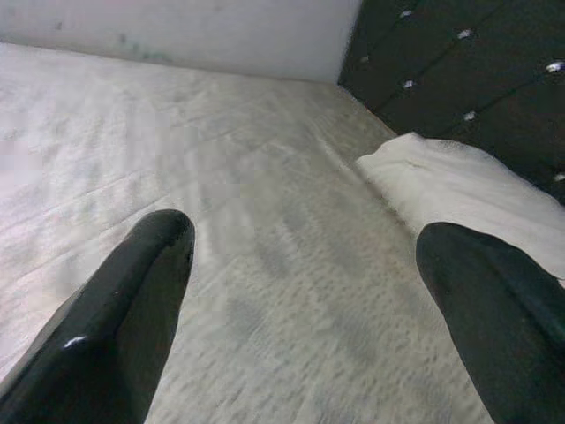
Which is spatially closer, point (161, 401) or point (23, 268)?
point (161, 401)

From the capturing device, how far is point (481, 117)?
3.146ft

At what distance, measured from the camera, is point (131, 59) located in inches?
48.57

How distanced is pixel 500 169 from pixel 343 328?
507 millimetres

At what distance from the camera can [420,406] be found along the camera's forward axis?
462 millimetres

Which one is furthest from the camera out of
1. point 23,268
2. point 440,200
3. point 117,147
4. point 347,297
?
point 117,147

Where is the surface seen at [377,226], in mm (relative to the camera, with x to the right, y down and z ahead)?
(189, 32, 780)

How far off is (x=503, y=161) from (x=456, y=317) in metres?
0.980

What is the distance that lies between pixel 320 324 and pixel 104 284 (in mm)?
494

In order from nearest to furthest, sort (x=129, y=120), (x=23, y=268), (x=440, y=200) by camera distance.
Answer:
(x=23, y=268) → (x=440, y=200) → (x=129, y=120)

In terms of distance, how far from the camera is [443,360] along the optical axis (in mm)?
532

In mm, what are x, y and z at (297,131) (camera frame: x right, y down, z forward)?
(24, -240, 1069)

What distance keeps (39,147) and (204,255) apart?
1.388 feet

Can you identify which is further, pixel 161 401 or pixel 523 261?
pixel 161 401

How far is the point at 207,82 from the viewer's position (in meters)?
1.214

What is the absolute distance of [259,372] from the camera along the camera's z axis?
1.470ft

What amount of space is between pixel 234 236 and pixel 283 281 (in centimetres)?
12.5

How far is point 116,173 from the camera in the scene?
0.692 m

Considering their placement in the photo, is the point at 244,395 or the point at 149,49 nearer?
the point at 244,395

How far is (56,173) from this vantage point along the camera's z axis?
65.0cm

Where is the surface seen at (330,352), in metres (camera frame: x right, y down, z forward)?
(0.056, 0.193, 0.495)

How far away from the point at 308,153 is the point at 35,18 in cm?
93.0

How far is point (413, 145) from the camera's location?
2.756ft
